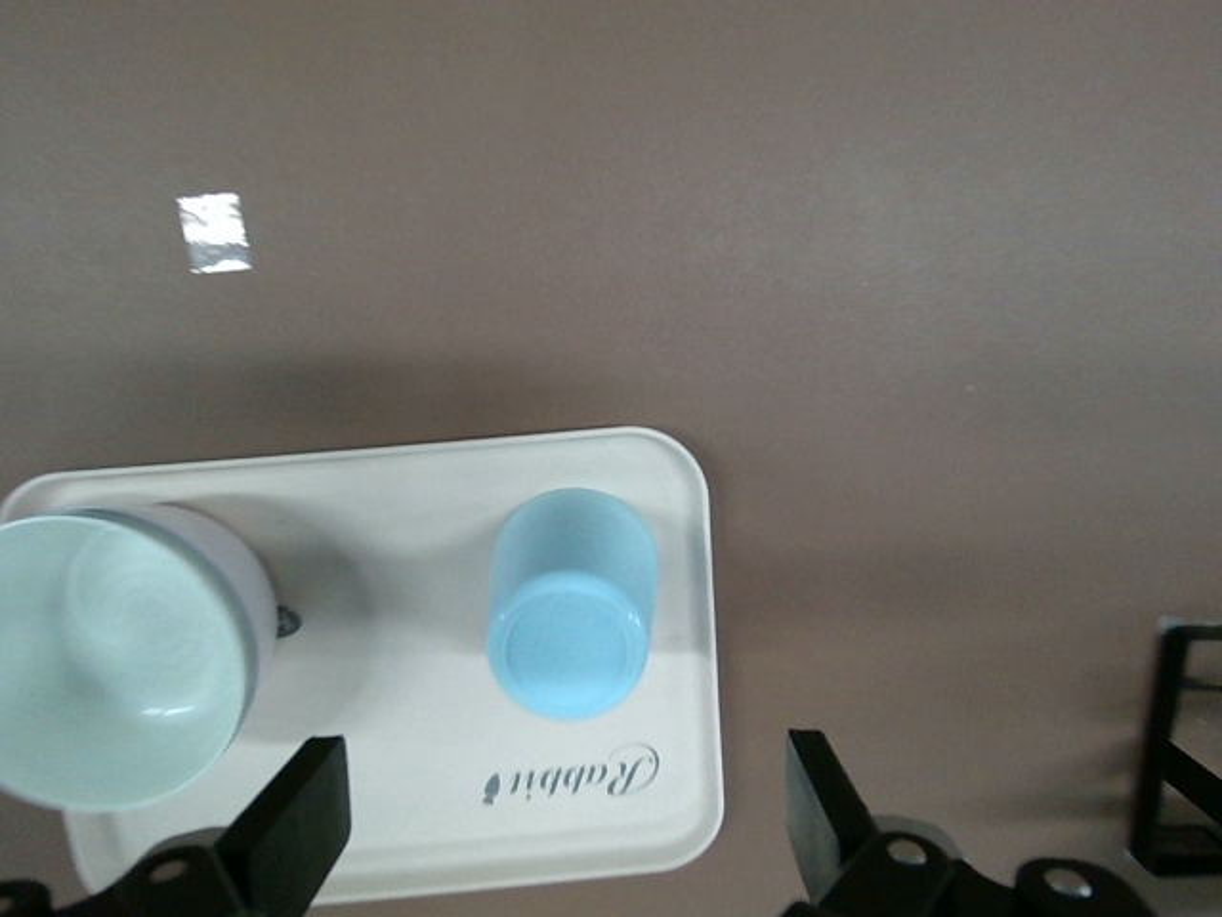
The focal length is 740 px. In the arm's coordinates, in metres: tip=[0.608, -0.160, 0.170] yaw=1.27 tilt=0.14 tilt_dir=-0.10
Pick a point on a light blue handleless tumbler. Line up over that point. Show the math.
Light blue handleless tumbler: at (571, 606)
Spot straight below the gripper: (578, 592)
Error right in the picture ≈ -0.003 m
Error up in the picture ≈ -0.005 m
Picture right, in the arm's axes = (cos(yaw), sin(yaw)) = (cos(1.27), sin(1.27)) = (0.296, 0.955)
Picture up, in the arm's axes = (-sin(yaw), cos(yaw)) = (-0.955, 0.296)
Move = error right × picture right + error up × picture up = -0.003 × (0.296, 0.955) + (-0.005) × (-0.955, 0.296) = (0.004, -0.004) m
New position = tip + move = (0.608, -0.160) + (0.004, -0.004) = (0.612, -0.164) m
Length of the move = √(0.004² + (-0.004)²) = 0.006 m
Lined up before moving (within 0.02 m)? 0.006 < 0.02, so yes
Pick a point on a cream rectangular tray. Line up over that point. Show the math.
Cream rectangular tray: at (440, 480)
Spot straight below the gripper: (578, 592)
Error right in the picture ≈ -0.063 m
Error up in the picture ≈ 0.019 m
Picture right, in the arm's axes = (cos(yaw), sin(yaw)) = (cos(1.27), sin(1.27)) = (0.296, 0.955)
Picture up, in the arm's axes = (-sin(yaw), cos(yaw)) = (-0.955, 0.296)
Move = error right × picture right + error up × picture up = -0.063 × (0.296, 0.955) + 0.019 × (-0.955, 0.296) = (-0.037, -0.055) m
New position = tip + move = (0.608, -0.160) + (-0.037, -0.055) = (0.571, -0.215) m
Length of the move = √((-0.037)² + (-0.055)²) = 0.066 m
Lined up before moving (within 0.02 m)? 0.066 ≥ 0.02, so no
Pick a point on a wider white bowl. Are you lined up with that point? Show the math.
Wider white bowl: at (107, 658)
Spot straight below the gripper: (578, 592)
Error right in the picture ≈ -0.210 m
Error up in the picture ≈ -0.053 m
Picture right, in the arm's axes = (cos(yaw), sin(yaw)) = (cos(1.27), sin(1.27)) = (0.296, 0.955)
Picture up, in the arm's axes = (-sin(yaw), cos(yaw)) = (-0.955, 0.296)
Move = error right × picture right + error up × picture up = -0.210 × (0.296, 0.955) + (-0.053) × (-0.955, 0.296) = (-0.012, -0.216) m
New position = tip + move = (0.608, -0.160) + (-0.012, -0.216) = (0.596, -0.376) m
Length of the move = √((-0.012)² + (-0.216)²) = 0.216 m
Lined up (within 0.02 m)? 0.216 ≥ 0.02, so no
